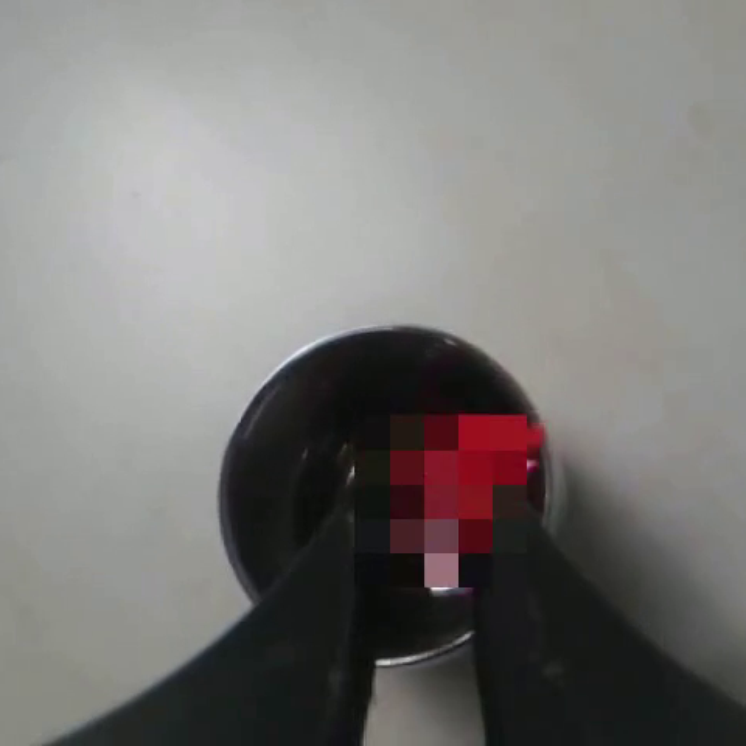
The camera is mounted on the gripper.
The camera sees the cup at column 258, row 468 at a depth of 7 inches.
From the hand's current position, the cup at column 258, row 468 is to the left.
